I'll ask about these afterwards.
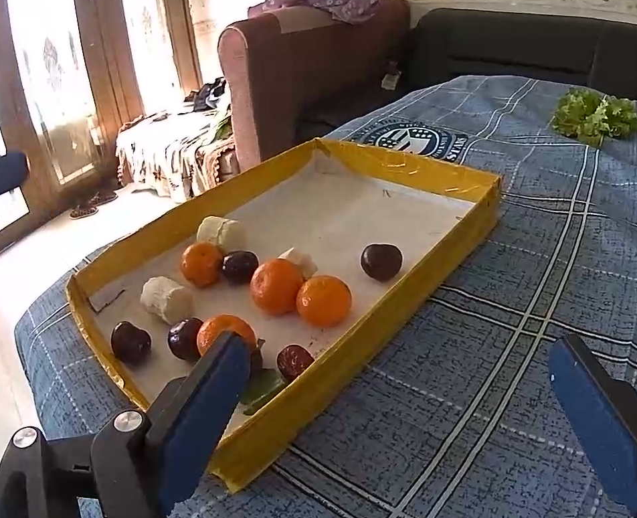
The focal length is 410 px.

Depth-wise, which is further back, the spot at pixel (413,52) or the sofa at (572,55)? spot at pixel (413,52)
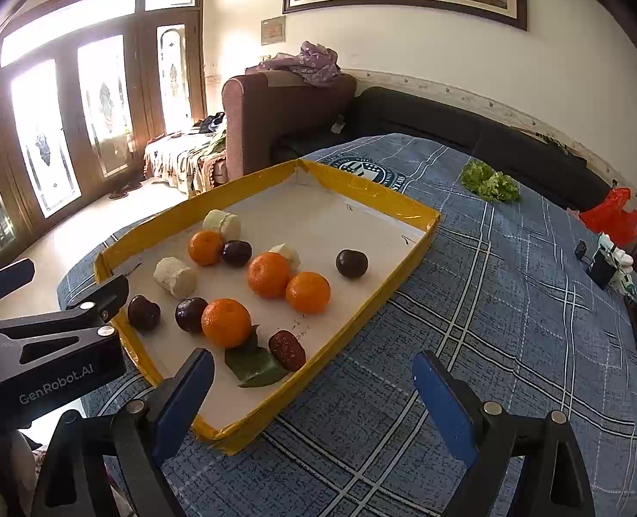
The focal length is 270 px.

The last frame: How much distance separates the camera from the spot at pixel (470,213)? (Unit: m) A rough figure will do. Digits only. 0.4
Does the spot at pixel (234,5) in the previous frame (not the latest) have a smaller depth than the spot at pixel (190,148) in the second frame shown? No.
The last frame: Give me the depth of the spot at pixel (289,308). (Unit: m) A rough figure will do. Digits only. 0.2
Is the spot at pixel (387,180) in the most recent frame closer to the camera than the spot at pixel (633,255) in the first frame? No.
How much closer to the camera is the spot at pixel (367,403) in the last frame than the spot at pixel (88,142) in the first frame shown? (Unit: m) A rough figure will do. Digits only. 2.6
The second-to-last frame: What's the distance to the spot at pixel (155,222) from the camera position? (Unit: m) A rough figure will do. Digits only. 0.4
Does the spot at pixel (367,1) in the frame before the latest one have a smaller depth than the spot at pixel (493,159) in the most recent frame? No.
